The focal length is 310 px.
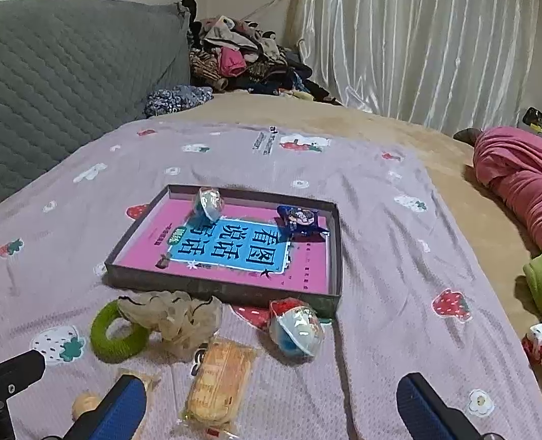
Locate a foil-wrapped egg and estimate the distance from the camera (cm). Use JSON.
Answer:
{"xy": [209, 202], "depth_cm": 48.0}

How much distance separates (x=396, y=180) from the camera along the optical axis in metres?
0.712

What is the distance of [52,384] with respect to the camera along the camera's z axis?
228 millimetres

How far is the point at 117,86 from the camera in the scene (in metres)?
1.056

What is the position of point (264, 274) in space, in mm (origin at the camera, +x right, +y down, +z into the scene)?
(-8, 72, 407)

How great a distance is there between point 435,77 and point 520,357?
2.668m

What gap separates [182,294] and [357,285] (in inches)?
8.89

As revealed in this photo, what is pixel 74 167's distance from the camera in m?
0.666

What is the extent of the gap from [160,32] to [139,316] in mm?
1563

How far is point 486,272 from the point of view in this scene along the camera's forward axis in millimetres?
463

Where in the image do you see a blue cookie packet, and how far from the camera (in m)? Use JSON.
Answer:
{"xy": [301, 220], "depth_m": 0.480}

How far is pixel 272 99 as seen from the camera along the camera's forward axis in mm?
1552

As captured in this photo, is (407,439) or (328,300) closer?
(407,439)

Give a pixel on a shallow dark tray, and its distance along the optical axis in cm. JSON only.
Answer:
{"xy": [226, 291], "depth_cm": 35.6}

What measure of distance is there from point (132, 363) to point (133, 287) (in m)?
0.125

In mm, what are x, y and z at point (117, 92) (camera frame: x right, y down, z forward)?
(-591, -535, 1066)

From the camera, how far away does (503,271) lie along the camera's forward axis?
1.550 ft

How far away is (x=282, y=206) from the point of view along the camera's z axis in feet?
1.701

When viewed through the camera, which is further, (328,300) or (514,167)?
(514,167)

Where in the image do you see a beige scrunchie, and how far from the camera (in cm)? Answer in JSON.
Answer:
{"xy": [175, 315], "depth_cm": 27.2}

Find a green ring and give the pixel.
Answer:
(119, 330)
